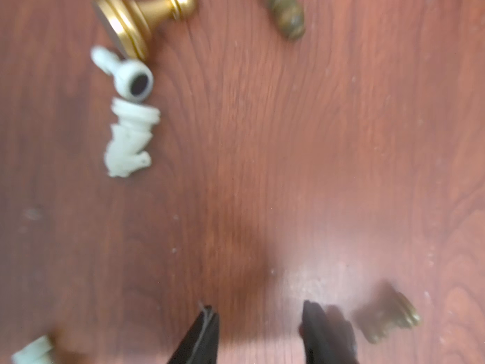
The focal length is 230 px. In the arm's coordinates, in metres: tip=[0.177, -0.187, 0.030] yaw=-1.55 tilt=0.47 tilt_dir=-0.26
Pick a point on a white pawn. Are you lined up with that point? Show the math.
White pawn: pixel (134, 78)
Going straight down, the gripper lands at: (258, 280)
Offset right in the image: about -0.052 m
Offset up in the image: about 0.088 m
Image right, in the arm's axes = (cos(yaw), sin(yaw)) = (cos(-1.55), sin(-1.55)) = (0.021, -1.000)
Image up, in the arm's axes = (-sin(yaw), cos(yaw)) = (1.000, 0.021)
Move = offset right * image right + offset up * image up = -0.052 * (0.021, -1.000) + 0.088 * (1.000, 0.021) = (0.087, 0.054) m
Goal = tip + move = (0.177, -0.187) + (0.087, 0.054) = (0.264, -0.133) m
Distance to move = sqrt(0.087^2 + 0.054^2) = 0.102 m
Lined up (within 0.02 m)? 0.102 >= 0.02, so no
